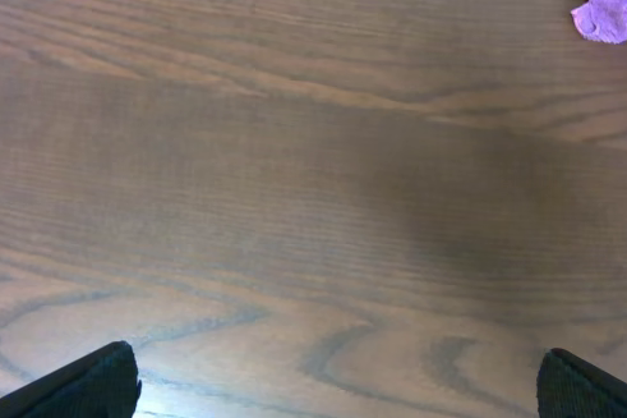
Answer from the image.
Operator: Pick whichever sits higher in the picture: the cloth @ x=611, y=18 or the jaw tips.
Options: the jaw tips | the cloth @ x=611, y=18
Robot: the cloth @ x=611, y=18
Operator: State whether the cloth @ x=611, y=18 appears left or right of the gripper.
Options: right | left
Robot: right
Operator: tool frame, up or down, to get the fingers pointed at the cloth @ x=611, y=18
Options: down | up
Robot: up
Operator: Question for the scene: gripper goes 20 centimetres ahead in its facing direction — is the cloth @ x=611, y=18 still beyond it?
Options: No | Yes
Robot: Yes
